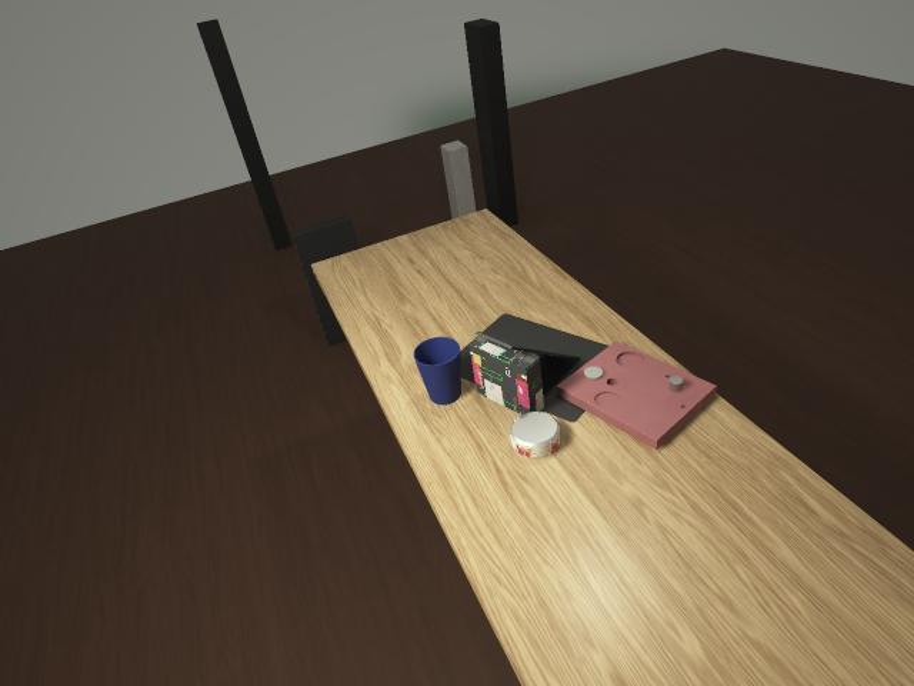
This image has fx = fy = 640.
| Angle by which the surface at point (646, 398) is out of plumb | 90 deg |
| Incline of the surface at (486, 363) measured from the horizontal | 90 deg |
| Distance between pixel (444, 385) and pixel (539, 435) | 21.2 centimeters |
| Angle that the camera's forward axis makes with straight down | 54 deg |
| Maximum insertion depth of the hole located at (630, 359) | 0.8 centimeters |
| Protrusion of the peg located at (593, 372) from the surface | 0.6 centimeters |
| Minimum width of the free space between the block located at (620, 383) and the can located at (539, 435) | 7.2 centimeters |
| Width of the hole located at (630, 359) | 5.3 centimeters |
